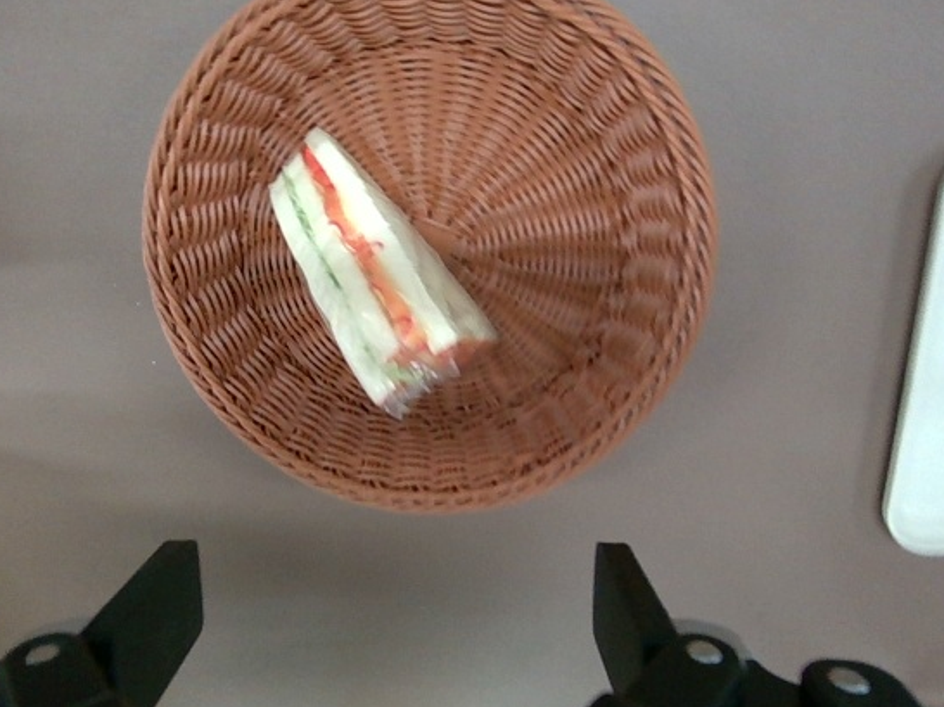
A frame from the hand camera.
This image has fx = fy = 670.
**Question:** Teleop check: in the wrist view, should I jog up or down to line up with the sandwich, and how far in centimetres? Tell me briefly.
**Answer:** That's 5.7 centimetres up, gripper frame.

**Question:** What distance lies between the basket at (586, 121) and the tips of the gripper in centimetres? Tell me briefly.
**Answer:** The fingertips are 27.6 centimetres from the basket.

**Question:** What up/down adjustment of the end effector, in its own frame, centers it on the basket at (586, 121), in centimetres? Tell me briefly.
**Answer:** The gripper should go 13.4 centimetres up.

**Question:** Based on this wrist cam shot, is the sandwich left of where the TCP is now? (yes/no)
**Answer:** Yes

